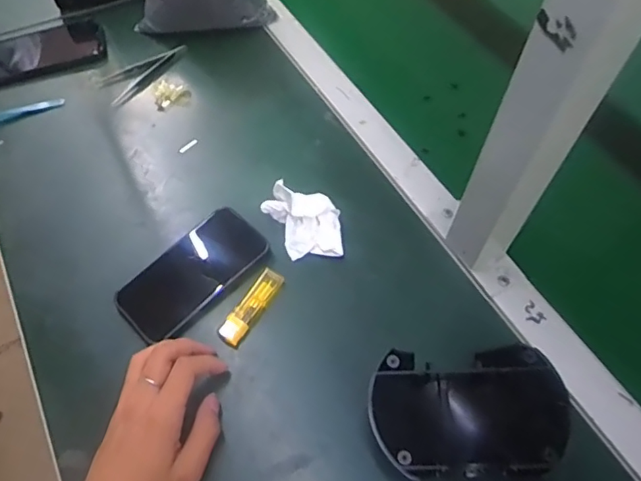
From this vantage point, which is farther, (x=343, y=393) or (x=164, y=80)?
(x=164, y=80)

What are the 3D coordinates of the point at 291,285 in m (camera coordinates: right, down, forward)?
(-0.029, 0.043, 0.519)

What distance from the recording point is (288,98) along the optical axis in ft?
2.135

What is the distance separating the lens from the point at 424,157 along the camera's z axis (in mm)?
607

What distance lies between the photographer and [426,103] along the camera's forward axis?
0.658 metres

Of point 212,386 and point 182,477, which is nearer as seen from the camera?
point 182,477

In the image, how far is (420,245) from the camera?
53.7 centimetres

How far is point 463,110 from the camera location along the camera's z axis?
636 mm

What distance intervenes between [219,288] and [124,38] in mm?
420

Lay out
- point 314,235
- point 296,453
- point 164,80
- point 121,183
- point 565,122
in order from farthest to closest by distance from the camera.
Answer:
point 164,80, point 121,183, point 314,235, point 296,453, point 565,122

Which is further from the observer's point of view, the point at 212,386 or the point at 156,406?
the point at 212,386

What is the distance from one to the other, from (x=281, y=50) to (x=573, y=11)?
17.65 inches

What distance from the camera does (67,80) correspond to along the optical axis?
654mm

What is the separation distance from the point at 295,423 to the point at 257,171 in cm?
26.5

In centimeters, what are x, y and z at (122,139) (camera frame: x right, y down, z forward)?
(-23.5, -11.9, 60.7)

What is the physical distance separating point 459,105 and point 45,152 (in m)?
0.488

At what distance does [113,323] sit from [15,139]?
11.46 inches

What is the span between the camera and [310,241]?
1.723ft

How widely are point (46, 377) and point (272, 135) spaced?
0.347 m

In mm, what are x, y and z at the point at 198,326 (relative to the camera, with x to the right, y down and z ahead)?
(-114, 79, 484)

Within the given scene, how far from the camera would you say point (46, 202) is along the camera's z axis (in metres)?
0.565

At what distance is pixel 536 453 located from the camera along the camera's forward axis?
391 millimetres

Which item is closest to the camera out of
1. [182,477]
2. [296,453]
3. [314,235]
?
[182,477]
